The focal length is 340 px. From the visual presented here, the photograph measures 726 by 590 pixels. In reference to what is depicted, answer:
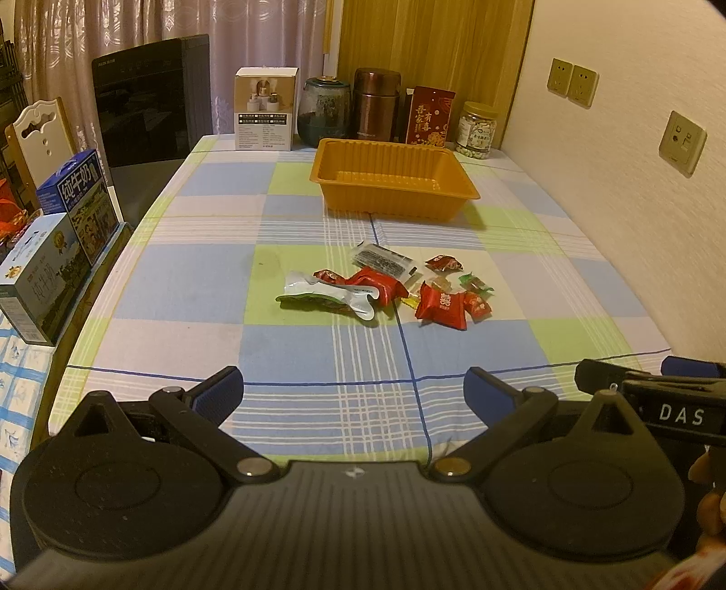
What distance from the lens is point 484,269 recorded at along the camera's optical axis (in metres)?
0.47

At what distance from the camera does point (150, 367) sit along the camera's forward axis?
29.8 centimetres

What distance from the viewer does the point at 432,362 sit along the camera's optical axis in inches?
13.66

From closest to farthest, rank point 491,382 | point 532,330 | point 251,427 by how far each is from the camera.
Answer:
1. point 491,382
2. point 251,427
3. point 532,330

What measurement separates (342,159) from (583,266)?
512 millimetres

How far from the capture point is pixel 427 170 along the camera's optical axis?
0.67 m

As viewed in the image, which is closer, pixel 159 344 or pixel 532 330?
pixel 159 344

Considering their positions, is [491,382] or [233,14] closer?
[491,382]

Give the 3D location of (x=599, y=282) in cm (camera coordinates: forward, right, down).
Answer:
(48.1, 42.8, -0.7)

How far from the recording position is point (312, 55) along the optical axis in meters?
1.31

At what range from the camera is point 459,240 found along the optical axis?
0.52 metres

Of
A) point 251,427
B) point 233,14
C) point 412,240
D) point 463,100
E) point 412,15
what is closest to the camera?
point 251,427

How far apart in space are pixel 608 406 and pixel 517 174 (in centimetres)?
85.3

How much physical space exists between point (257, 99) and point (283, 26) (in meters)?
0.96

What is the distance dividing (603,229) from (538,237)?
0.548ft

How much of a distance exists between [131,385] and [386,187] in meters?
0.43

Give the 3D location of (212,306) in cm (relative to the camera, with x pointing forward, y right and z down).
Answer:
(37.1, -16.6, 2.3)

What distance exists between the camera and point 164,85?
2.315 feet

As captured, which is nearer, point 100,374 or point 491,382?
point 491,382

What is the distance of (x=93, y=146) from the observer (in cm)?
141.7

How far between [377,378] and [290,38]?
156.0 centimetres

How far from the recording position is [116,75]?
0.64m

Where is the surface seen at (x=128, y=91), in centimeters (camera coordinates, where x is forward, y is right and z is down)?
(68.7, -65.1, -56.1)
